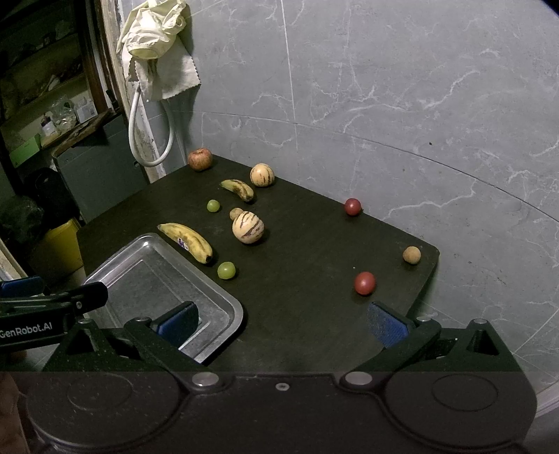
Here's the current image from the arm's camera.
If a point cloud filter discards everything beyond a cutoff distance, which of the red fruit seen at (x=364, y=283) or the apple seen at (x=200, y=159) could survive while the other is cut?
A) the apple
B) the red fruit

B) the red fruit

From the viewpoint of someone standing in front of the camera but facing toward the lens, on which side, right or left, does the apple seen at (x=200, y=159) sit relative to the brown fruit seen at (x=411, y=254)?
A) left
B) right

B) right

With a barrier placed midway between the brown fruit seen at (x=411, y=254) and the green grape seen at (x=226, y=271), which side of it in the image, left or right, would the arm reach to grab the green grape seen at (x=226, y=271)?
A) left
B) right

A) left

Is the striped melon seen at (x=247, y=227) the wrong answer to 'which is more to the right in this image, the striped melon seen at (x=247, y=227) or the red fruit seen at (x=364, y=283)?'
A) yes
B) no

A) yes

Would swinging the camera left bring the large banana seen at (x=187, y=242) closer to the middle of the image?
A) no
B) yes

B) yes

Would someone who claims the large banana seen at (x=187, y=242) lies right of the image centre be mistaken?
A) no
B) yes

B) yes

